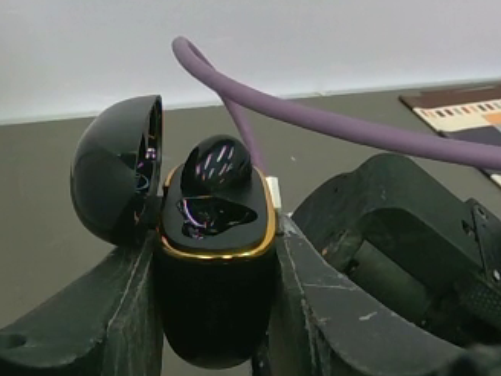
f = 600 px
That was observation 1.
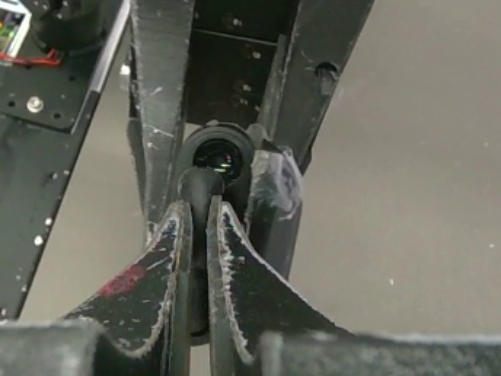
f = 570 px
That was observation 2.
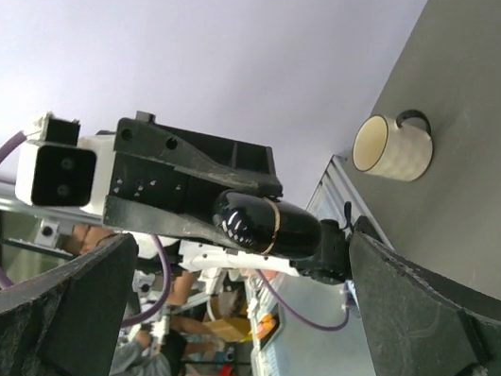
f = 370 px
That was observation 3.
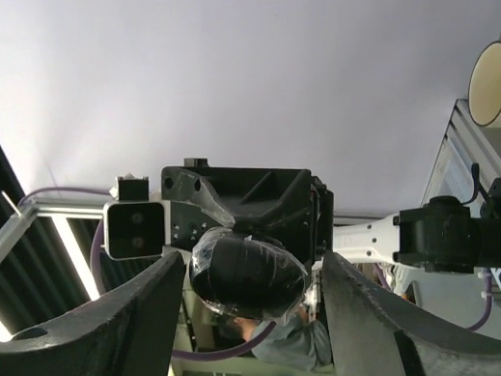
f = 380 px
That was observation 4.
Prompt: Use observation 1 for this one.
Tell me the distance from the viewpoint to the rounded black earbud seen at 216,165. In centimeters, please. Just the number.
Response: 13.1

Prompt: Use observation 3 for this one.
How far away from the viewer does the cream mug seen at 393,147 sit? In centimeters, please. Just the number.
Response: 51.8

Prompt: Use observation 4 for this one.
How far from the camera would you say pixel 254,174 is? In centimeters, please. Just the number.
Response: 23.3

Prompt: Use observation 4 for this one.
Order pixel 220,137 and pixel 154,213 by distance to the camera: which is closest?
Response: pixel 154,213

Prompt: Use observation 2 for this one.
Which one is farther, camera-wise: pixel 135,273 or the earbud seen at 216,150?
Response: earbud seen at 216,150

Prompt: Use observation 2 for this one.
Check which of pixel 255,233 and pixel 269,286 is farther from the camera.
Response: pixel 255,233

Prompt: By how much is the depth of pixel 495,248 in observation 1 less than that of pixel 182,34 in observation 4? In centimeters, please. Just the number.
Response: 41.1

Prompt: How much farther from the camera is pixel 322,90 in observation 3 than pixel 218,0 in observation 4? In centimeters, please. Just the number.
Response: 15.2

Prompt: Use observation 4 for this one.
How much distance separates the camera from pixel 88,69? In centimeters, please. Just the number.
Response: 69.2

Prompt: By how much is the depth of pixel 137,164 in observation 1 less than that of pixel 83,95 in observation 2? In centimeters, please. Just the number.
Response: 38.5

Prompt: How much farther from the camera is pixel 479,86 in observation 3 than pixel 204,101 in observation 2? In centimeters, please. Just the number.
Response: 27.0

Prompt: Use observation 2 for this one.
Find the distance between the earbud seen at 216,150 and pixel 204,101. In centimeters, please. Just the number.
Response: 5.6

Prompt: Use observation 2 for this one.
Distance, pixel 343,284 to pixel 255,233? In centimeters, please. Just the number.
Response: 35.2

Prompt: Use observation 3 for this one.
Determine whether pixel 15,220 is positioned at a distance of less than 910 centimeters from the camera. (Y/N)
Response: Y.

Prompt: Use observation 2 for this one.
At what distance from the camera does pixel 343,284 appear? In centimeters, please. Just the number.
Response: 49.0

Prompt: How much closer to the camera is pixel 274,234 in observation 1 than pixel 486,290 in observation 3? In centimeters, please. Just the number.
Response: 29.3

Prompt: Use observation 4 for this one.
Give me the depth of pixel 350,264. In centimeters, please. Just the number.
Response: 12.4

